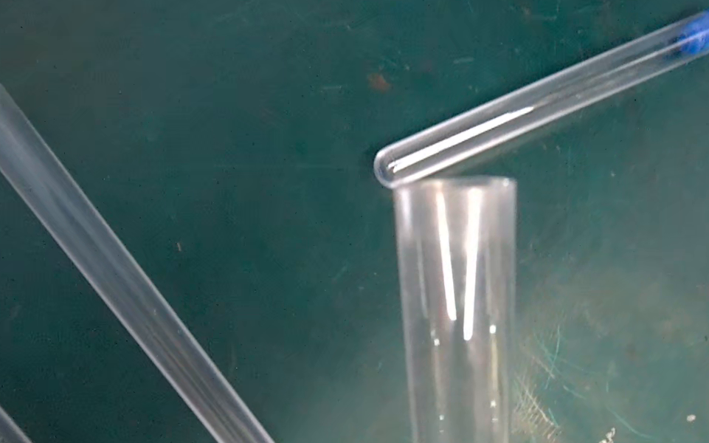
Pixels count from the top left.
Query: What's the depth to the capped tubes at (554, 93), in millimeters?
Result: 196 mm.
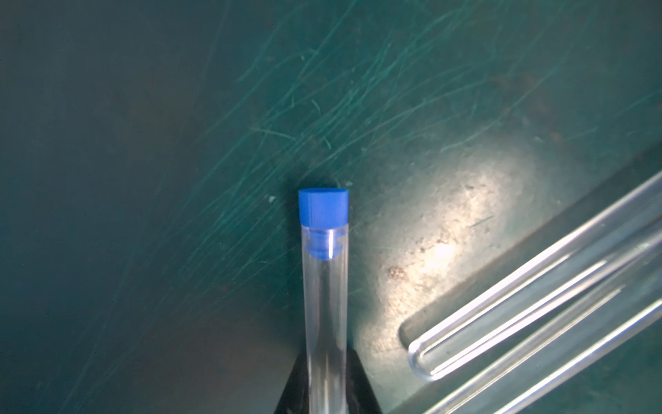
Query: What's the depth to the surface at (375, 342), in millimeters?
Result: 92 mm.
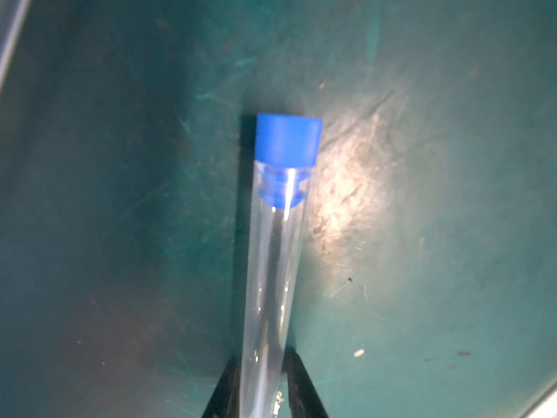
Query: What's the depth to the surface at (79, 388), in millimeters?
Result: 88 mm.
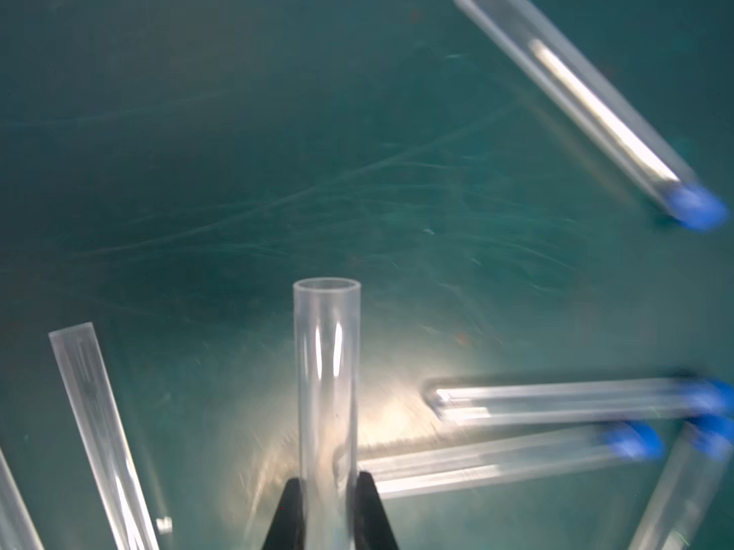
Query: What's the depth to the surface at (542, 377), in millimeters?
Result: 188 mm.
